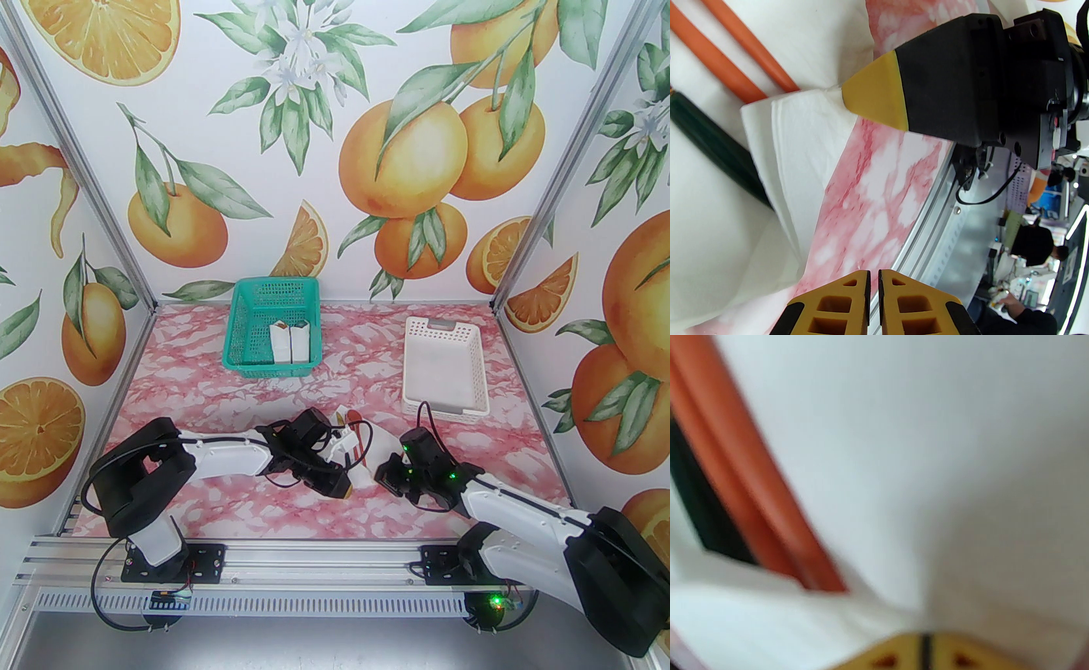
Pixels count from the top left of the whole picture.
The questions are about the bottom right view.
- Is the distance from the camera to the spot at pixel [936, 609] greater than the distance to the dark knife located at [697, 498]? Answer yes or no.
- No.
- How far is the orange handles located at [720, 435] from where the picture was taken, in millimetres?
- 103 mm.
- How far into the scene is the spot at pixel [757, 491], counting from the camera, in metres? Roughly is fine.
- 0.10 m.
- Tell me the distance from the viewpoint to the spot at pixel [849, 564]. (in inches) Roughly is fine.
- 4 in.
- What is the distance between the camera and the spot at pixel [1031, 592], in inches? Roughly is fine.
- 3 in.
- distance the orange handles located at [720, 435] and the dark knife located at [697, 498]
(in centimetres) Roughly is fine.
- 3 cm.
